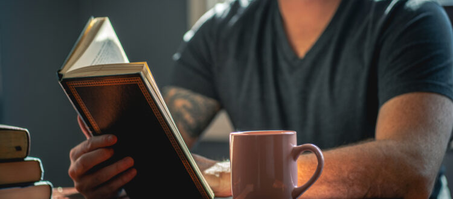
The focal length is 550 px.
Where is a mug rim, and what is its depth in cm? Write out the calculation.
Location: (263, 132)
Opposite edges: (229, 133), (295, 132)
Apparent span = √((295 − 229)² + (133 − 132)²) = 66 px
Real span ≈ 8.2 cm
Distance from the camera = focal length × real span / apparent span = 550 × 8.2 / 66 = 68.3 cm
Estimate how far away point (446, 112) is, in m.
0.942
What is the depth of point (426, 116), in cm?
91.3
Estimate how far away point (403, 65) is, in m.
1.018
